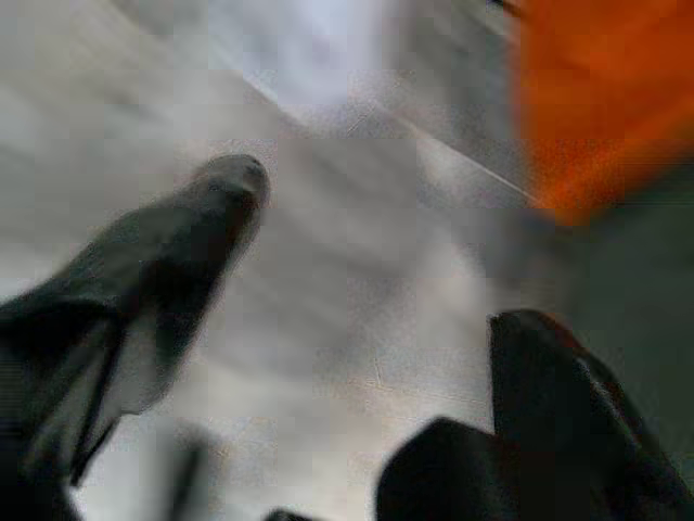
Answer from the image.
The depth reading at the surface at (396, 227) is 82.0 centimeters.
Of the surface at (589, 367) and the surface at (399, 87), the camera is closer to the surface at (589, 367).
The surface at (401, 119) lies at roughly 83.9 centimeters from the camera.
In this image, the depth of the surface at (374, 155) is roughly 81.9 centimeters.
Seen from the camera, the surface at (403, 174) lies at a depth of 83.2 centimeters.
